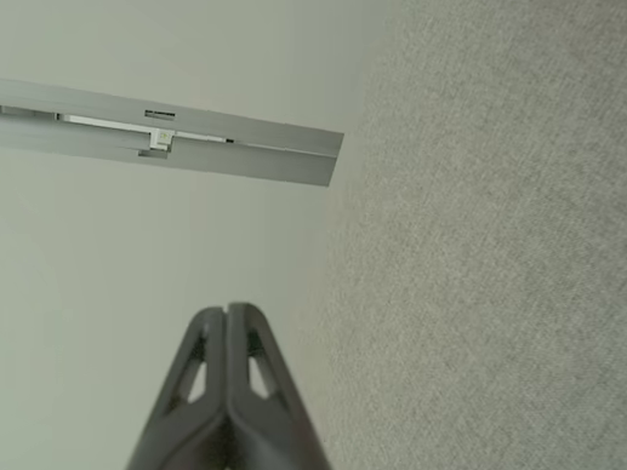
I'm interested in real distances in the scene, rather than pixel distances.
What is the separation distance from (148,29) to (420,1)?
1.340 feet

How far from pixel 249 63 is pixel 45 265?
0.382 m

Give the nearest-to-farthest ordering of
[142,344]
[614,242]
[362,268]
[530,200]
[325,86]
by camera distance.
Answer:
[614,242] < [530,200] < [362,268] < [325,86] < [142,344]

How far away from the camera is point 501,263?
0.761ft

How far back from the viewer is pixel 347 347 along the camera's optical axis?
1.146 ft

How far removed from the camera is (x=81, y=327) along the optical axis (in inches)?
32.77

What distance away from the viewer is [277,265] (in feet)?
2.789

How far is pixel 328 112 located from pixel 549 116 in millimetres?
541

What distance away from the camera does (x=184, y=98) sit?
2.301 ft

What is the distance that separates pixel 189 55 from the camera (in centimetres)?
67.9

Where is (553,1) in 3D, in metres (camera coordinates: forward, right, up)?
(0.229, 0.082, 0.081)

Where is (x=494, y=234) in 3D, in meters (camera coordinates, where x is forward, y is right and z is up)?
(0.239, 0.066, 0.000)

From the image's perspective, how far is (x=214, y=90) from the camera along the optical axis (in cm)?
70.5

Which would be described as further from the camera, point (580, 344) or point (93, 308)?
point (93, 308)

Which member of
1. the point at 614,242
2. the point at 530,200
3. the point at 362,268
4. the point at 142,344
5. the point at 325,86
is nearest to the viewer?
the point at 614,242

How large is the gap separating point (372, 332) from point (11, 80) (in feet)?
1.789

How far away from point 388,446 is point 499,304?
99mm

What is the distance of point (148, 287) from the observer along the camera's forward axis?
0.822 metres

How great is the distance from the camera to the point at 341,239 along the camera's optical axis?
0.398m

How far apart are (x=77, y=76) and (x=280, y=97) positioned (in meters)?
0.239

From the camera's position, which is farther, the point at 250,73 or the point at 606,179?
the point at 250,73

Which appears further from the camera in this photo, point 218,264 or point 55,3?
point 218,264

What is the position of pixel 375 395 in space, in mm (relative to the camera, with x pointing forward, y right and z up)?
(307, 31, -81)
